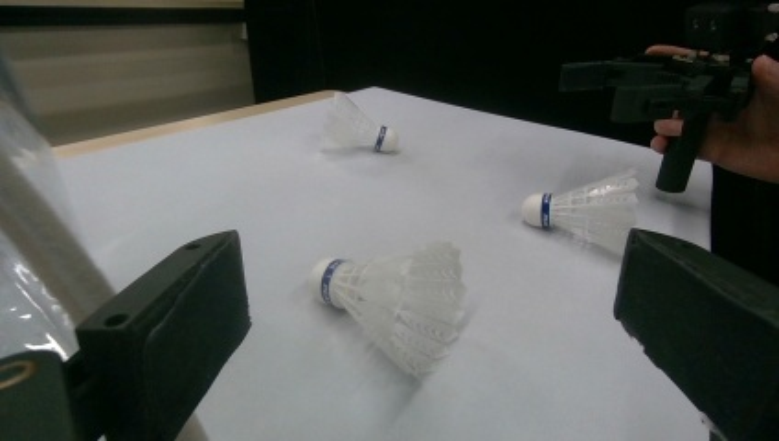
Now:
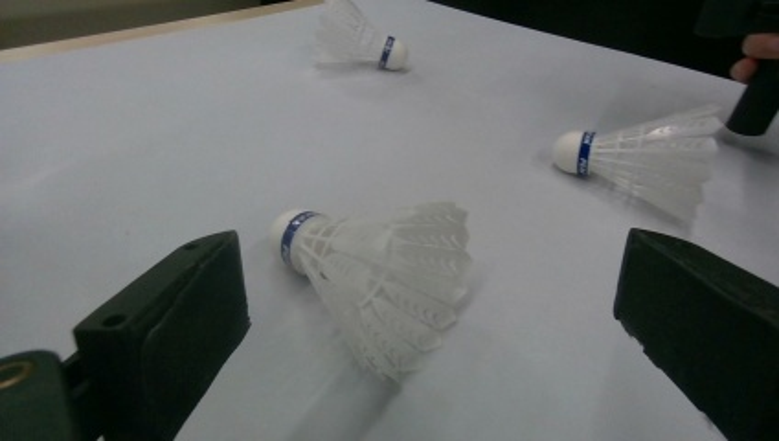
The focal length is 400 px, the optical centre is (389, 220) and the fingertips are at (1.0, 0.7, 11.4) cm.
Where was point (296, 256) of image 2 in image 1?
[334, 291]
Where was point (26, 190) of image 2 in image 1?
[104, 254]
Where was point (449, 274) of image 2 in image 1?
[449, 301]
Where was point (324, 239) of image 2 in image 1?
[357, 275]
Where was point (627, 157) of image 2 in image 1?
[578, 211]
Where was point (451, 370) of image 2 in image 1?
[458, 371]
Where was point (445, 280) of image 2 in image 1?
[447, 306]
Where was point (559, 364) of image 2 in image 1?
[545, 367]
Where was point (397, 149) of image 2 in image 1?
[397, 214]
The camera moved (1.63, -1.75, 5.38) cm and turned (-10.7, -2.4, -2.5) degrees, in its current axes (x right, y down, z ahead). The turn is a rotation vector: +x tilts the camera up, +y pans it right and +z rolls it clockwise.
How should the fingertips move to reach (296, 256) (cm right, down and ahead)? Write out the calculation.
Same point in image 1: (334, 291)
Lens distortion: small
With the camera's turn undone = (334, 291) rotated by (10.7, 2.4, 2.5) degrees = (350, 213)
Shift in x = 350 - 296 = 54 px
Pixels from centre = 350 - 389 = -39 px
Depth = (focal length * move right - pixels from centre * move ahead) / shift = (400 * 1.63 - (-39) * 5.38) / 54 = (652 - (-209.82)) / 54 = 861.82 / 54 = 16.0 cm
Right of the camera = (x - centre x) * depth / focal length = (296 - 389) * 16.0 / 400 = -3.7 cm
Down from the camera = (y - centre y) * depth / focal length = (256 - 220) * 16.0 / 400 = 1.4 cm
Offset = (right, down, depth) - fingertips = (-3.7, 1.4, 16.0) - (1.0, 0.7, 11.4) = (-4.7, 0.7, 4.6) cm
Would closing now pinch that exact spot? no
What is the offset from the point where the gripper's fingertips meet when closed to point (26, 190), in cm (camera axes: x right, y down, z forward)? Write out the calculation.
Same point in image 1: (104, 254)
Lens distortion: small
With the camera's turn undone = (104, 254) rotated by (10.7, 2.4, 2.5) degrees = (128, 167)
Shift in x = 128 - 26 = 102 px
Pixels from centre = 128 - 389 = -261 px
Depth = (focal length * move right - pixels from centre * move ahead) / shift = (400 * 1.63 - (-261) * 5.38) / 102 = (652 - (-1404.18)) / 102 = 2056.18 / 102 = 20.2 cm
Right of the camera: about -18.6 cm
Down from the camera: about -1.5 cm
Offset = (right, down, depth) - fingertips = (-18.6, -1.5, 20.2) - (1.0, 0.7, 11.4) = (-19.6, -2.2, 8.8) cm
Would closing now pinch that exact spot? no
